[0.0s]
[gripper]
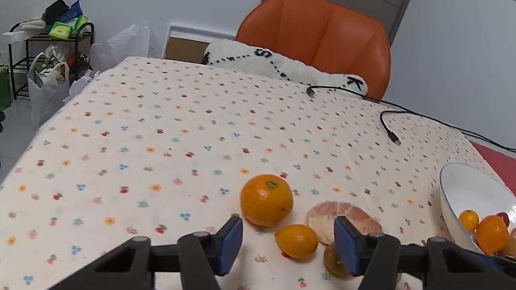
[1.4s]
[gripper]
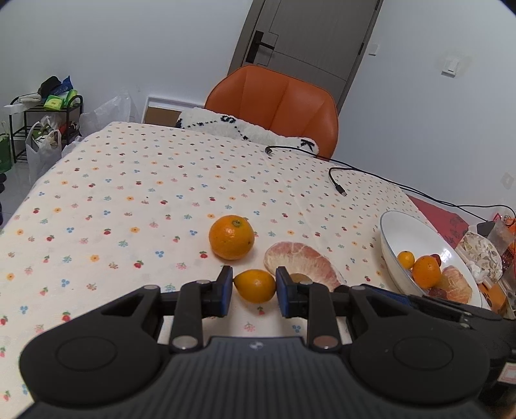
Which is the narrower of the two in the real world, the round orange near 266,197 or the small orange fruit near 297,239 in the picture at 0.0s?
the small orange fruit
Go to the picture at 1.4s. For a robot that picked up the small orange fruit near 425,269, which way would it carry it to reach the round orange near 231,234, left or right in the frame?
left
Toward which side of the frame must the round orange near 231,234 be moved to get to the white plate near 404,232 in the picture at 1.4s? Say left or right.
right
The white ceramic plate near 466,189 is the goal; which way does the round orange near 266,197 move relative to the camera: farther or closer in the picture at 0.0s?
farther
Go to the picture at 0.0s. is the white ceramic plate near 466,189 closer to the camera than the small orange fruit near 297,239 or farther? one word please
farther
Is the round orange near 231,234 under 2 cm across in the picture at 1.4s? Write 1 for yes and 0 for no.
0
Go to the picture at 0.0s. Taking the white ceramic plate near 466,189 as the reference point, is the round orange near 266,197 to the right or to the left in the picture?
left
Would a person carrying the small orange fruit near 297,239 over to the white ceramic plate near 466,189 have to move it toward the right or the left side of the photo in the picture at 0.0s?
right
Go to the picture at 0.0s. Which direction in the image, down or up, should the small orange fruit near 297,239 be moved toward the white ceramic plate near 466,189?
up
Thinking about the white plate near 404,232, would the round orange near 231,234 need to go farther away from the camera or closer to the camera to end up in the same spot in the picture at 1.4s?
farther
